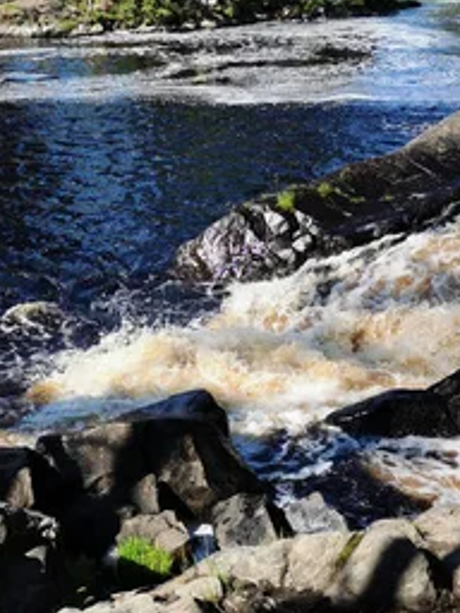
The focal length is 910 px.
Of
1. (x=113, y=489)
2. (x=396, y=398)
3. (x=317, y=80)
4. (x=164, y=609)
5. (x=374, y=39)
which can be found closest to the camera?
(x=164, y=609)

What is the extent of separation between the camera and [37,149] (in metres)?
22.5

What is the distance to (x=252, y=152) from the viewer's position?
70.0ft

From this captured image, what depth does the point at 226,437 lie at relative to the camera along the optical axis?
9698 mm

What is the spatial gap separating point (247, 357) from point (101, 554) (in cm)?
436

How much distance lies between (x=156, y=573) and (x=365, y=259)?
24.7 feet

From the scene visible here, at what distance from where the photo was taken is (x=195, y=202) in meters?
18.3

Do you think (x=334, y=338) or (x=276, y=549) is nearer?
(x=276, y=549)

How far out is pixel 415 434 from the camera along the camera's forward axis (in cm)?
1021

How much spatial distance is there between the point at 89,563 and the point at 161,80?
2477cm

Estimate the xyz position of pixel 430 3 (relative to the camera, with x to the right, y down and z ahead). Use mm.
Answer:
(12819, -19383, 56456)

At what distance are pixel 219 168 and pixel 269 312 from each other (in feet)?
24.5

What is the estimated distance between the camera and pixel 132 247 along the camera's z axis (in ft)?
52.7

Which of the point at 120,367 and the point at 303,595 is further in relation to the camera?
the point at 120,367

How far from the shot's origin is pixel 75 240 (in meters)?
16.5

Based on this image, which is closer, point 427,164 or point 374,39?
point 427,164

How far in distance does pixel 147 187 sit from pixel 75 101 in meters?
9.81

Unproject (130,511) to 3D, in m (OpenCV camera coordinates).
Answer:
(-0.95, 1.90, 8.84)

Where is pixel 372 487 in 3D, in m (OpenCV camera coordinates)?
(1.42, 1.77, 9.42)

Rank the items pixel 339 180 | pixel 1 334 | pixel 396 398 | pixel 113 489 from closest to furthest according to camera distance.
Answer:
1. pixel 113 489
2. pixel 396 398
3. pixel 1 334
4. pixel 339 180

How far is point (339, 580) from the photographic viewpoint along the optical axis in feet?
22.9

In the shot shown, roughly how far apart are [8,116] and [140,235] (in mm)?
11399

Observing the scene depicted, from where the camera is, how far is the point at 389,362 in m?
12.5
